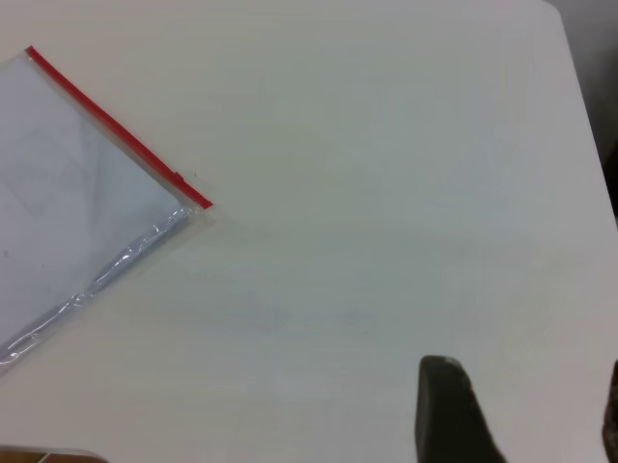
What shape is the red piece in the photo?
It is a long, thin, straight strip.
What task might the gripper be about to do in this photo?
It may be about to handle the clear pouch with the red edge lying on the white table.
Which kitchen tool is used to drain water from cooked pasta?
A colander
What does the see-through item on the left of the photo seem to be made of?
It seems to be made of thin, clear plastic.
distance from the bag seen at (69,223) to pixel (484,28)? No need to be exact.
Around 508 millimetres.
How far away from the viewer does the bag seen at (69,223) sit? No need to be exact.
Around 543 millimetres.
